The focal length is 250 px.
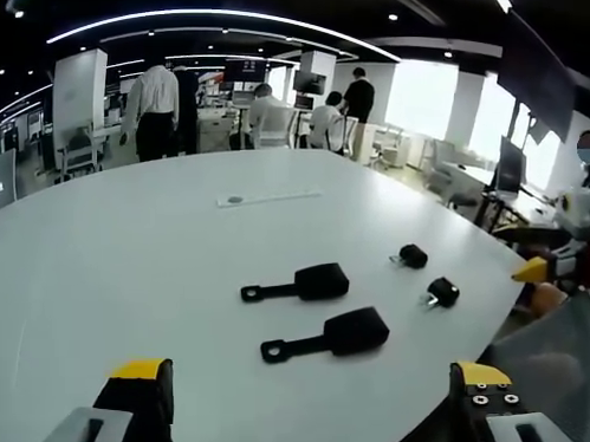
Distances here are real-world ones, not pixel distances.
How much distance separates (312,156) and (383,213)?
606 millimetres

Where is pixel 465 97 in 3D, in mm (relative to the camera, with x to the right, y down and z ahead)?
(3169, -2456, 3534)

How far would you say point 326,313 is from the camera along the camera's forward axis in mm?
338

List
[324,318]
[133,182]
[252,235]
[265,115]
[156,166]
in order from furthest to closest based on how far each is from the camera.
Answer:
1. [265,115]
2. [156,166]
3. [133,182]
4. [252,235]
5. [324,318]

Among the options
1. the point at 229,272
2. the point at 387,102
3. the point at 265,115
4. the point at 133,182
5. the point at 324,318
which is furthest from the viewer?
the point at 387,102

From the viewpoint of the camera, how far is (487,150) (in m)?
3.412

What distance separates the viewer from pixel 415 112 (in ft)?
14.585

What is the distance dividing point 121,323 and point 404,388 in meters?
0.387

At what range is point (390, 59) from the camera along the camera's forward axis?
4.597m

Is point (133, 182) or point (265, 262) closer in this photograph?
point (265, 262)

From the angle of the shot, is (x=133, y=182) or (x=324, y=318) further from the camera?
(x=133, y=182)

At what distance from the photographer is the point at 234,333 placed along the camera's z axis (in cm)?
29.1

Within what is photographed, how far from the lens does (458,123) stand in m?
3.779

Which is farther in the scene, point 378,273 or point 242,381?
point 378,273

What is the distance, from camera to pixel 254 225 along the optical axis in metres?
0.538

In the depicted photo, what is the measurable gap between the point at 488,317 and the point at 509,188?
80.4cm

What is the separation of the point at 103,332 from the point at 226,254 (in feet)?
0.838

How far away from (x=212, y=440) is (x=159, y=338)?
0.149 m

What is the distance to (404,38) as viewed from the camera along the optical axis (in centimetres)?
373.6

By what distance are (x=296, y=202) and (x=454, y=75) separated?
201.95 inches

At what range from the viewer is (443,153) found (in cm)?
241.5

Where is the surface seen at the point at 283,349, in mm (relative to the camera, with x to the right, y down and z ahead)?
(-16, 154, 273)

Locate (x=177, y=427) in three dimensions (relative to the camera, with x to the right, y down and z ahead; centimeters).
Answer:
(-12.4, 20.4, 16.8)
